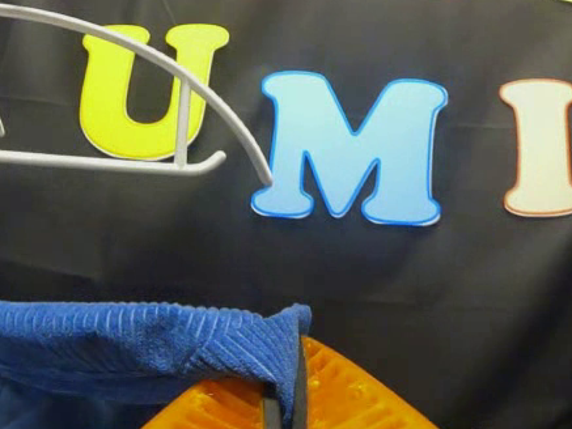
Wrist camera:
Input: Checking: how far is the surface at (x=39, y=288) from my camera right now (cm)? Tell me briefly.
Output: Seen from the camera, the surface at (x=39, y=288) lies at a depth of 73.8 centimeters.
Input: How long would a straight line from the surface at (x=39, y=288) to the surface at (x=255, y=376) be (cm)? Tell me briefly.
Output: Measured point to point, the surface at (x=39, y=288) and the surface at (x=255, y=376) are 80.2 centimeters apart.
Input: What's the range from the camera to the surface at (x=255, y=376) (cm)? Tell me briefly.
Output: The distance between the lens and the surface at (x=255, y=376) is 11.4 centimeters.
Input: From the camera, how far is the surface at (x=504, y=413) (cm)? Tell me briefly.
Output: The surface at (x=504, y=413) sits 71.4 centimeters from the camera.
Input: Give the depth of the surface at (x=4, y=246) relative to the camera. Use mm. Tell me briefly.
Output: Seen from the camera, the surface at (x=4, y=246) lies at a depth of 736 millimeters.
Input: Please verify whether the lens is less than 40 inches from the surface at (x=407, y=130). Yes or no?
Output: Yes
